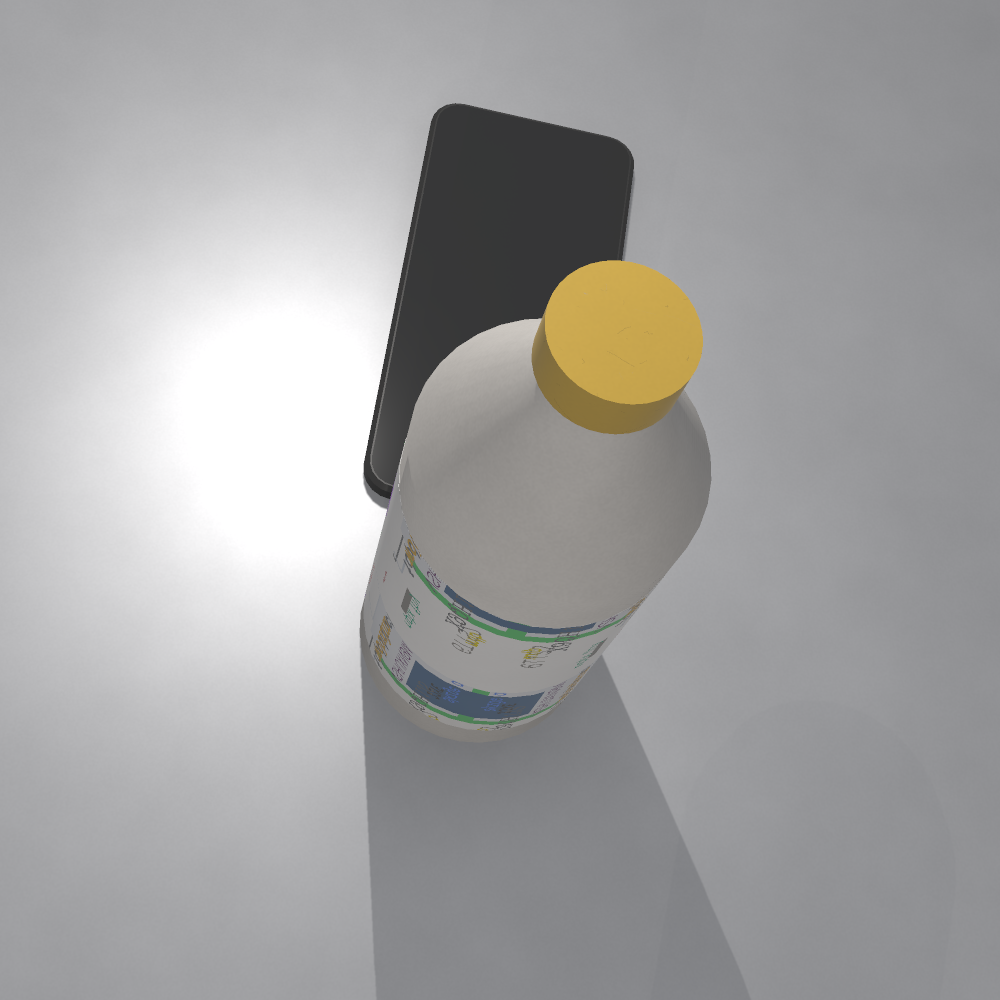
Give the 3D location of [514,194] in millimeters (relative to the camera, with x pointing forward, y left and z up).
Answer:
(497, -5, 101)

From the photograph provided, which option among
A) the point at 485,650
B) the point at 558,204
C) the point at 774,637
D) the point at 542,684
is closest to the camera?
the point at 485,650

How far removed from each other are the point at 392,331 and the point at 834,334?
15.1 centimetres

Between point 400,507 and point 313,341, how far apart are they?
14.9cm

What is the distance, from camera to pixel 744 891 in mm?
430

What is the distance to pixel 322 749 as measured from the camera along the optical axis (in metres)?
0.426

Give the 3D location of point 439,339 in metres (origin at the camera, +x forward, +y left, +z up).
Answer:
(0.472, 0.019, 0.050)

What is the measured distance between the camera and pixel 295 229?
48.8 centimetres

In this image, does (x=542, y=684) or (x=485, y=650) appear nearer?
(x=485, y=650)

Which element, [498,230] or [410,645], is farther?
[498,230]

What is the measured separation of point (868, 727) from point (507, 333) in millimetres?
204

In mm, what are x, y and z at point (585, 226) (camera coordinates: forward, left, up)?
(497, -28, 91)

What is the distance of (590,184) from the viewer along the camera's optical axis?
0.504 metres

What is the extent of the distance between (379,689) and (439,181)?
0.171m

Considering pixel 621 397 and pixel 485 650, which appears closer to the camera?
pixel 621 397

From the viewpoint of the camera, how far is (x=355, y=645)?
439 millimetres

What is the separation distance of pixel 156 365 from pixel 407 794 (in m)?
0.152

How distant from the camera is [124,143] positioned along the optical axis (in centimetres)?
48.9

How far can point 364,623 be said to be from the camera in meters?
0.425

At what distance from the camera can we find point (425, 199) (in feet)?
1.610

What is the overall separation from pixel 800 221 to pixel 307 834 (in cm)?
26.9

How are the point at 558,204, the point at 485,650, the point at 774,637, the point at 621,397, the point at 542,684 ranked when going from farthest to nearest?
1. the point at 558,204
2. the point at 774,637
3. the point at 542,684
4. the point at 485,650
5. the point at 621,397

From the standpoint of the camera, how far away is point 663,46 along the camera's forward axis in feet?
1.778
